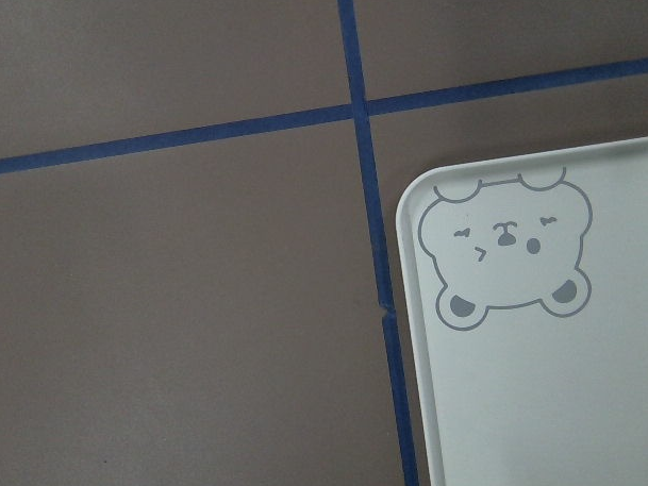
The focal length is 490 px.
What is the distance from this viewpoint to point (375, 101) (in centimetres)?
32.4

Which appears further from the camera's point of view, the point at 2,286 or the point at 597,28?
the point at 2,286

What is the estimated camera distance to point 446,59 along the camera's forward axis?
32.0 centimetres

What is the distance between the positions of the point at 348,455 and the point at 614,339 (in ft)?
0.644

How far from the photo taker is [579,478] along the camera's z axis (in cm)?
34.0

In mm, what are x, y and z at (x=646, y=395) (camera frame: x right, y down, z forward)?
(217, 103, 334)

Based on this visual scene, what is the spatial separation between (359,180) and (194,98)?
0.122 m

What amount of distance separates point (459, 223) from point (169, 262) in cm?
19.7

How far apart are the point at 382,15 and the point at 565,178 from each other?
0.159 m

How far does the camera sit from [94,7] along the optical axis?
32.5 centimetres

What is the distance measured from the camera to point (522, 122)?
32.2 cm

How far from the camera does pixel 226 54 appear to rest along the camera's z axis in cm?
32.5

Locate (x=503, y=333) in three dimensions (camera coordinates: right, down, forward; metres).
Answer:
(0.121, 0.061, 0.333)

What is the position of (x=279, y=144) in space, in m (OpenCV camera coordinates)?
(-0.030, -0.066, 0.329)

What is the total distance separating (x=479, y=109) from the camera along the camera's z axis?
0.322 meters

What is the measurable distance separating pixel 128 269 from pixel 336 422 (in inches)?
7.06

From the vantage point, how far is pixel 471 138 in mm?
324

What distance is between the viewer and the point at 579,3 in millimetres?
314

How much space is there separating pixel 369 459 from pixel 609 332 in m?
0.184

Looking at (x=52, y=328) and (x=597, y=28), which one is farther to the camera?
(x=52, y=328)
